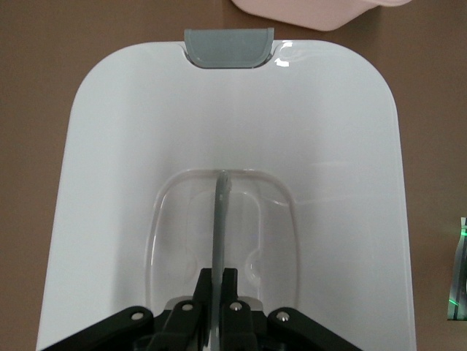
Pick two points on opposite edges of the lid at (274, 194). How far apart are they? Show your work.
True span ≈ 21.6 cm
Opposite edges: (58, 194), (405, 195)
Span in pixels = √((405 − 58)² + (195 − 194)²) = 347 px
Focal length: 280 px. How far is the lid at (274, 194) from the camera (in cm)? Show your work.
Depth = focal length × true span ÷ span in pixels = 280 × 21.6 ÷ 347 = 17.4 cm
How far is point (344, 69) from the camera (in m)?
0.188
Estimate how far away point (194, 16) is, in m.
0.373
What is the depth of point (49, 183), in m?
0.347
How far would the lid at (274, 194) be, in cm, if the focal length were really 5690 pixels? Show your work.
Depth = focal length × true span ÷ span in pixels = 5690 × 21.6 ÷ 347 = 354.2 cm
